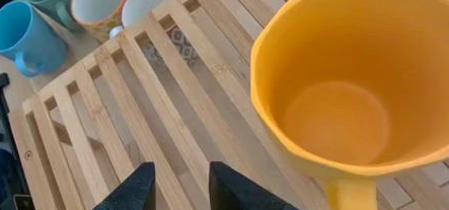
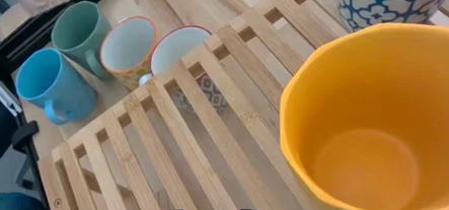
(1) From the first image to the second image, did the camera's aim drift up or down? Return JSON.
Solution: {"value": "up"}
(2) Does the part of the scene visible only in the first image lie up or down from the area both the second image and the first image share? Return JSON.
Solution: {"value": "down"}
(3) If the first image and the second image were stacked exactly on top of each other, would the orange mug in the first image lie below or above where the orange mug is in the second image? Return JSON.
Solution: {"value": "above"}
